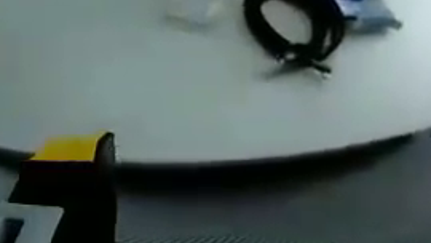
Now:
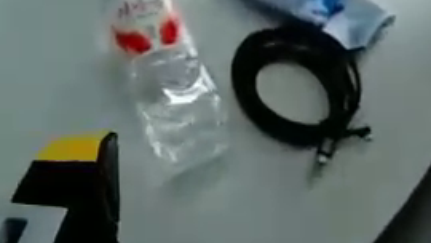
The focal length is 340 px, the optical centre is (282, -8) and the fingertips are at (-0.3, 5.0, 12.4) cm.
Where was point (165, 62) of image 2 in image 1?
out of view
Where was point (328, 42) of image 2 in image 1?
[331, 4]
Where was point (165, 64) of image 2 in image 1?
out of view
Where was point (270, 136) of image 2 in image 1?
[255, 37]
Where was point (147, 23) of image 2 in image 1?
out of view
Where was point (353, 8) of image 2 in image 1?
[369, 5]
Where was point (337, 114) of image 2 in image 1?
[313, 46]
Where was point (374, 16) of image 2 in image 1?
[383, 13]
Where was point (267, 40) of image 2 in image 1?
out of view
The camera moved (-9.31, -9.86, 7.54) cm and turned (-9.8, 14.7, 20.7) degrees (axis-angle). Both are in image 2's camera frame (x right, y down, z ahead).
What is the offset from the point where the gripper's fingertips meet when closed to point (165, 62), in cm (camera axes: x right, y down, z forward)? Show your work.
Match in image 1: out of view, so can't triangulate
Depth by eye ≈ 19.4 cm
Right of the camera ≈ -7.1 cm
Down from the camera ≈ 4.3 cm
Offset = (right, down, depth) − fingertips = (-7.1, 4.3, 19.4) − (-0.3, 5.0, 12.4) = (-6.8, -0.7, 7.0) cm
Between the fingers? no
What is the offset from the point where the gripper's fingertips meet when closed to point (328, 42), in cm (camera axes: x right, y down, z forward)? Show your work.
Match in image 1: (331, 4)
Lens distortion: small
With the camera's turn undone = (331, 4) rotated by (9.8, -14.7, -20.7) degrees = (236, -56)
Disparity in y = -56 − 42 = -98 px
Pixels from centre = -56 − (-8) = -48 px
Depth = (focal length × move down − pixels from centre × move ahead) / disparity = (340 × (-9.86) − (-48) × 7.54) / (-98) = (-3352.4 − (-361.92)) / (-98) = -2990.48 / (-98) = 30.5 cm
Right of the camera = (x − centre x) × depth / focal length = (328 − 282) × 30.5 / 340 = 4.1 cm
Down from the camera = (y − centre y) × depth / focal length = (42 − (-8)) × 30.5 / 340 = 4.5 cm
Offset = (right, down, depth) − fingertips = (4.1, 4.5, 30.5) − (-0.3, 5.0, 12.4) = (4.4, -0.5, 18.1) cm
Between the fingers? no
